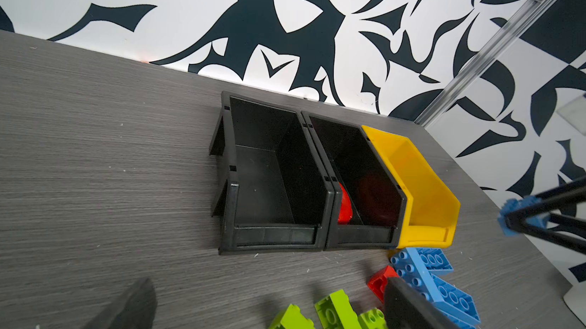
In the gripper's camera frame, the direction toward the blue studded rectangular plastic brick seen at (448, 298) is down.
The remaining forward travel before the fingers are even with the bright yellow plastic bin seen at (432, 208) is 9.8 inches.
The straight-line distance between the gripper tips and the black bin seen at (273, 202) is 9.3 inches.
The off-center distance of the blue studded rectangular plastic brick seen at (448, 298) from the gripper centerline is 9.1 inches to the right.
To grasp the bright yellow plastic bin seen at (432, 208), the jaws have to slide right.
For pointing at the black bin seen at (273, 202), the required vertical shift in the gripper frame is down.
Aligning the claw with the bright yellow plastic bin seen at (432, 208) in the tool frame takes 10.9 inches to the right and 6.2 inches down.
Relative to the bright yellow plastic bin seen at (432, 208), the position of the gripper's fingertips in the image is lower.
